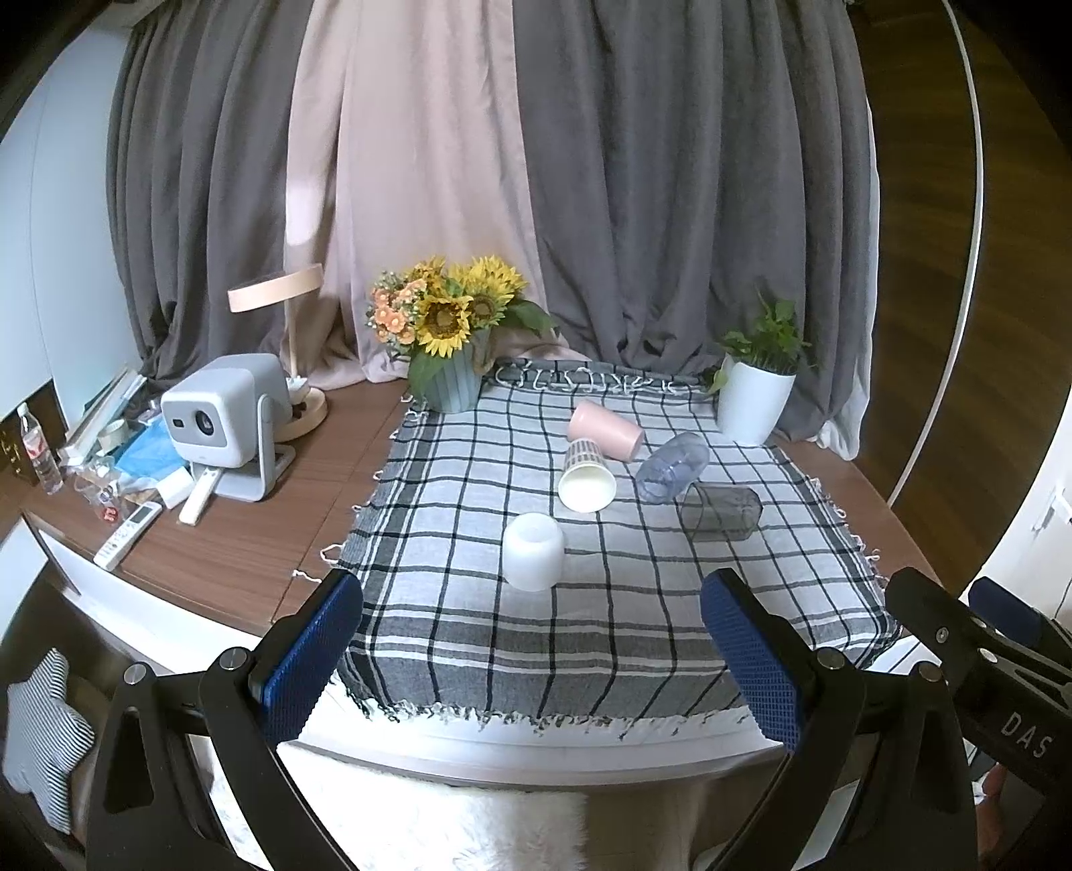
Between the green leafy plant at (772, 346) and the checked cloth, the object deeper in the scene is the green leafy plant.
From the image, the width of the white cup at (534, 545) is estimated at 2.4 inches.
